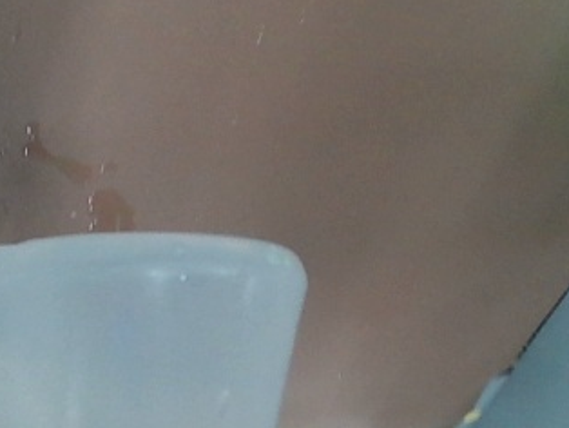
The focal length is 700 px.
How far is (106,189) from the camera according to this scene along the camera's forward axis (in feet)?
1.473

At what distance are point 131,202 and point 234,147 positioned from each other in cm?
8.1

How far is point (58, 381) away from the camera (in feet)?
0.405

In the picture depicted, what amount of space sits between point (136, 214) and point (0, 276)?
0.357m

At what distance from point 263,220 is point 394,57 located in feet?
0.503

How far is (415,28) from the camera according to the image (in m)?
0.505

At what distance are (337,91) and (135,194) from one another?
0.160m

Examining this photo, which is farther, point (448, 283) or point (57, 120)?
point (448, 283)

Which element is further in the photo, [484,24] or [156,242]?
[484,24]

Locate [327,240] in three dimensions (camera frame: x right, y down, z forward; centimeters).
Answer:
(3.5, 2.3, 61.2)

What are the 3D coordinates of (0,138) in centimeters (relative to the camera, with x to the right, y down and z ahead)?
(-16.2, -4.3, 38.7)

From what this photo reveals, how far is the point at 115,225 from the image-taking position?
0.474m

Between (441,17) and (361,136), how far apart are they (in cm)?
10.1

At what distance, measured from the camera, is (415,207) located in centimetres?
64.9

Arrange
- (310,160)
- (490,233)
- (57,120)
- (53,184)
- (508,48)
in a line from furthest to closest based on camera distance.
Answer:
(490,233) > (508,48) > (310,160) > (53,184) > (57,120)

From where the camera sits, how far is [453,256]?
74.1 cm

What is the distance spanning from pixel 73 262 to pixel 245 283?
0.032 m

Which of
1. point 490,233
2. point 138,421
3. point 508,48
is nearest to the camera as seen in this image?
point 138,421

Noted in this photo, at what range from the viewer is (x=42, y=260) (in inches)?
4.96

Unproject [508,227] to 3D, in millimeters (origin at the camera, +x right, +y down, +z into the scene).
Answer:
(229, 15, 759)

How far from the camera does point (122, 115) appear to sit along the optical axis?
0.420 m

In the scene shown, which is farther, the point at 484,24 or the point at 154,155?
the point at 484,24

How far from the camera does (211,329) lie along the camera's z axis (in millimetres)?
130
